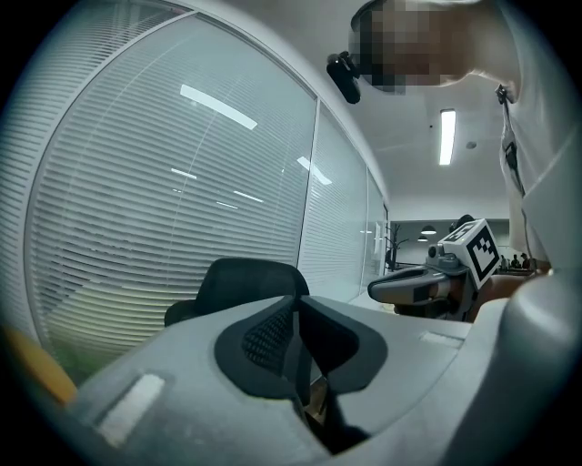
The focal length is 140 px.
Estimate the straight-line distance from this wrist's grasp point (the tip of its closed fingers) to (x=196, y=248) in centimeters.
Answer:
40.9

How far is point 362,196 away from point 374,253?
2.783 feet

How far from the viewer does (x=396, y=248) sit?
171.2 centimetres

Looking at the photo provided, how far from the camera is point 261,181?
539 mm

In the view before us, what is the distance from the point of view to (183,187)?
1.127 feet

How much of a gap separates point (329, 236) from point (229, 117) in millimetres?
818

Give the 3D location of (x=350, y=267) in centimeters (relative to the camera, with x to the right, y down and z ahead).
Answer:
(51.5, 30.7, 112.8)

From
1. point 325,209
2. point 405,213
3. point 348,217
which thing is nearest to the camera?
point 325,209

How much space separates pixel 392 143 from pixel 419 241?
294.8 centimetres

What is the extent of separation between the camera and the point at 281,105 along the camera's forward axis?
23.18 inches

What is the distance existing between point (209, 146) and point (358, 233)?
130.1 cm

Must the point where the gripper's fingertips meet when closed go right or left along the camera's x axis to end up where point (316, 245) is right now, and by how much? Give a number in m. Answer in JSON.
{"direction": "right", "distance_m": 0.131}

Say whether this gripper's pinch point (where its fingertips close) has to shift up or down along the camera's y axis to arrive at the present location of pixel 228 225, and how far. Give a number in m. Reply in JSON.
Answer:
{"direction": "up", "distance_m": 0.077}

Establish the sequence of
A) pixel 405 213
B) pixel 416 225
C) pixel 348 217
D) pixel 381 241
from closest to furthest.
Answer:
pixel 348 217
pixel 381 241
pixel 405 213
pixel 416 225

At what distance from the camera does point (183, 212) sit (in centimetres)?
34.9

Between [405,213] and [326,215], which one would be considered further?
[405,213]

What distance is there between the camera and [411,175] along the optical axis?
2.220 meters

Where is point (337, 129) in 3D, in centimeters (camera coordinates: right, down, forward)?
(40.8, -90.6, 101.5)

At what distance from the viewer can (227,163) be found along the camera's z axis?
438mm

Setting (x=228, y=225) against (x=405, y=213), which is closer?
(x=228, y=225)

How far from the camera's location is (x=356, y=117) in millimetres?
1451

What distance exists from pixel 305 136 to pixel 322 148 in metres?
0.167

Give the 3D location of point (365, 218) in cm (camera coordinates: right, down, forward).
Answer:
(80.3, -14.5, 139.2)

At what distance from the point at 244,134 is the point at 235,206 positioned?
302mm

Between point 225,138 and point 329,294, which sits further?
point 329,294

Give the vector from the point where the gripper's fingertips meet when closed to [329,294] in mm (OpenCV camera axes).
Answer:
(255, 379, 775)

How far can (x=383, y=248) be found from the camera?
84.69 inches
